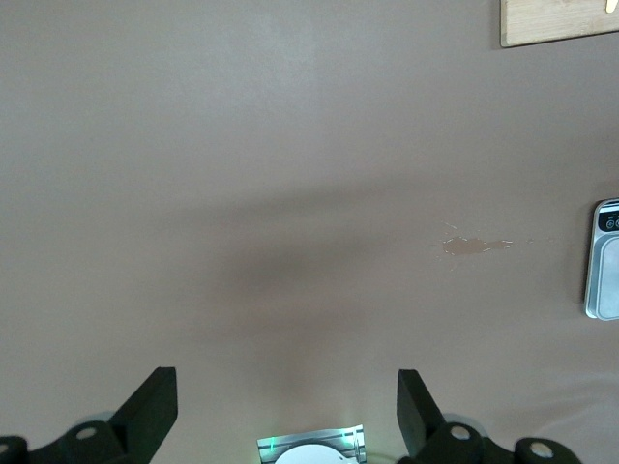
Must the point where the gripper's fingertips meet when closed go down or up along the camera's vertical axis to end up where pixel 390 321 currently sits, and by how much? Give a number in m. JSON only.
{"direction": "down", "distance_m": 0.079}

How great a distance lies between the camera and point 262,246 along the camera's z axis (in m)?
0.567

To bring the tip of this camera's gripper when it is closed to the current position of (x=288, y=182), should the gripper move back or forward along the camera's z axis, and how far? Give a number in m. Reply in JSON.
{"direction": "forward", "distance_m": 0.376}

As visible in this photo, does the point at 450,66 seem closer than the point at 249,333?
Yes

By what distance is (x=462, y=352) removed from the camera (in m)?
0.648

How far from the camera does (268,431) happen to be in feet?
2.217

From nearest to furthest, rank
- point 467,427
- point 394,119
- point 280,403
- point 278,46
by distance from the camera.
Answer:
1. point 467,427
2. point 278,46
3. point 394,119
4. point 280,403

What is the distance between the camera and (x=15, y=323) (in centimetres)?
58.2

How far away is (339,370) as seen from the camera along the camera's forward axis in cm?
64.4

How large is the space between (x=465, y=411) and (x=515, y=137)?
1.609ft

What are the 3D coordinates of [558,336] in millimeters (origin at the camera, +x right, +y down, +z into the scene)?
(431, 176, 650)

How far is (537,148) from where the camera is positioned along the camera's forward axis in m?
0.547

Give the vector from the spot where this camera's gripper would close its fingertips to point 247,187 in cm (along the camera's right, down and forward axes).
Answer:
(-8.4, -13.3, 37.5)

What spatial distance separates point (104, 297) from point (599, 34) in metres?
0.801

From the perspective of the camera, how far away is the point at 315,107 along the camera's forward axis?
512 mm

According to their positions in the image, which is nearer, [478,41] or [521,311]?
[478,41]

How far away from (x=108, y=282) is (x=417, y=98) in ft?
1.737

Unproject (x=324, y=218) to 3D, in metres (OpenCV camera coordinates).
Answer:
(0.018, -0.026, 0.561)

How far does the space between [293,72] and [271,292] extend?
0.323m

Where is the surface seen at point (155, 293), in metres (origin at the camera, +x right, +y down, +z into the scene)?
(-0.244, 0.089, 0.581)

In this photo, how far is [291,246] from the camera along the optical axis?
22.45 inches

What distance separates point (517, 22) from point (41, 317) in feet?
2.661

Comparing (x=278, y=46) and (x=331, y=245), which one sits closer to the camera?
(x=278, y=46)

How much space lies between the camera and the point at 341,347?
24.82 inches

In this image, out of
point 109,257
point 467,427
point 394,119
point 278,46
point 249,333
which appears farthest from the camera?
point 249,333

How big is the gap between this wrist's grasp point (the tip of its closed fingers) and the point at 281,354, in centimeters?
48.5

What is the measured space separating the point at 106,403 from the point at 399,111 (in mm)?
672
